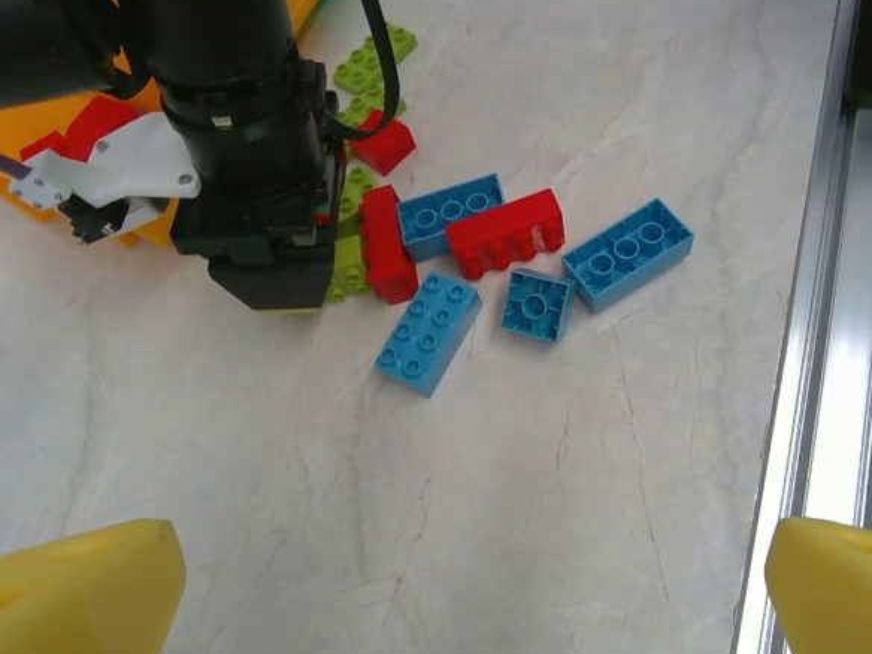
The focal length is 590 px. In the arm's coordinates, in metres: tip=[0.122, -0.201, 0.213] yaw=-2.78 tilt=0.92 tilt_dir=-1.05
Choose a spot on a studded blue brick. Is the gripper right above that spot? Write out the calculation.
Studded blue brick: pixel (539, 297)
Going straight down, the gripper lands at: (561, 591)
Error right in the image ≈ 0.001 m
Error up in the image ≈ 0.139 m
Image right, in the arm's axes = (cos(yaw), sin(yaw)) = (cos(-2.78), sin(-2.78)) = (-0.935, -0.354)
Image up, in the arm's axes = (-sin(yaw), cos(yaw)) = (0.354, -0.935)
Move = error right × image right + error up × image up = 0.001 × (-0.935, -0.354) + 0.139 × (0.354, -0.935) = (0.048, -0.130) m
Target = tip + move = (0.122, -0.201) + (0.048, -0.130) = (0.170, -0.331) m
Length of the move = √(0.048² + (-0.130)²) = 0.139 m
Lined up (within 0.02 m)? 0.139 ≥ 0.02, so no
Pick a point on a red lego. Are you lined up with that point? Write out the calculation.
Red lego: pixel (502, 236)
Going straight down, the gripper lands at: (561, 591)
Error right in the image ≈ -0.017 m
Error up in the image ≈ 0.176 m
Image right, in the arm's axes = (cos(yaw), sin(yaw)) = (cos(-2.78), sin(-2.78)) = (-0.935, -0.354)
Image up, in the arm's axes = (-sin(yaw), cos(yaw)) = (0.354, -0.935)
Move = error right × image right + error up × image up = -0.017 × (-0.935, -0.354) + 0.176 × (0.354, -0.935) = (0.078, -0.159) m
Target = tip + move = (0.122, -0.201) + (0.078, -0.159) = (0.200, -0.360) m
Length of the move = √(0.078² + (-0.159)²) = 0.177 m
Lined up (within 0.02 m)? 0.177 ≥ 0.02, so no
